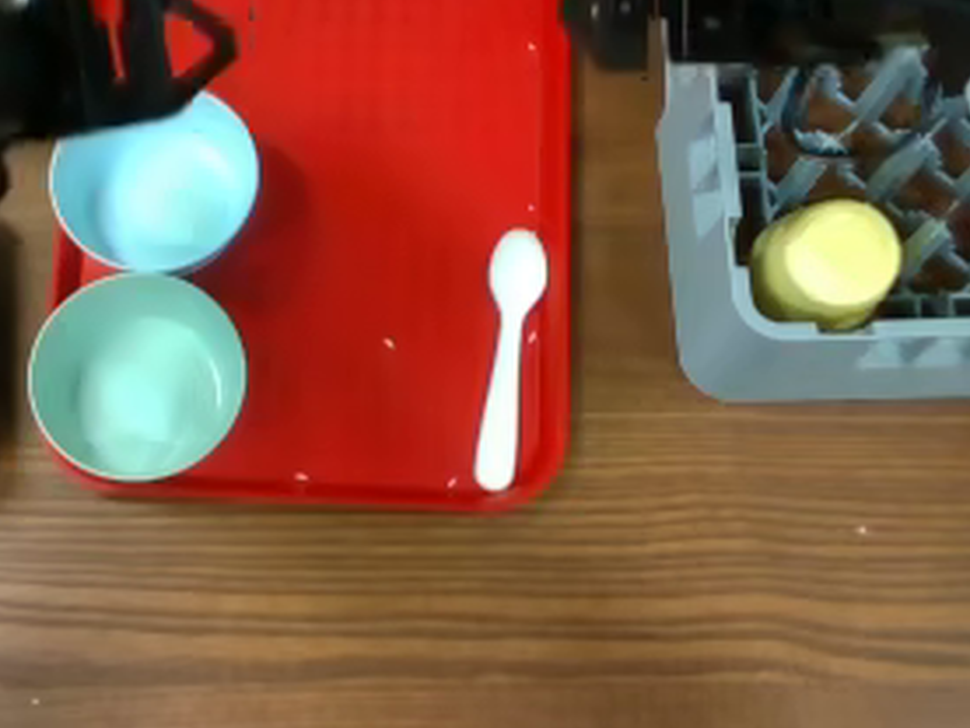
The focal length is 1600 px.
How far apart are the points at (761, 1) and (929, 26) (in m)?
0.115
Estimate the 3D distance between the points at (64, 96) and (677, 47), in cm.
25.3
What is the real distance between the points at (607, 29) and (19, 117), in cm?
24.8
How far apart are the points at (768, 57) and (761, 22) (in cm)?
2.3
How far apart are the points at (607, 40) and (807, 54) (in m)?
0.085
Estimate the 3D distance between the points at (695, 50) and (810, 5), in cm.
5.1
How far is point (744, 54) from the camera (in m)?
0.649
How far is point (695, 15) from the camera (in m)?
0.638
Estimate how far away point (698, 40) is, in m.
0.640
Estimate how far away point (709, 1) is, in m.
0.640
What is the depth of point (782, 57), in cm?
65.7
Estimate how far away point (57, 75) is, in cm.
67.3
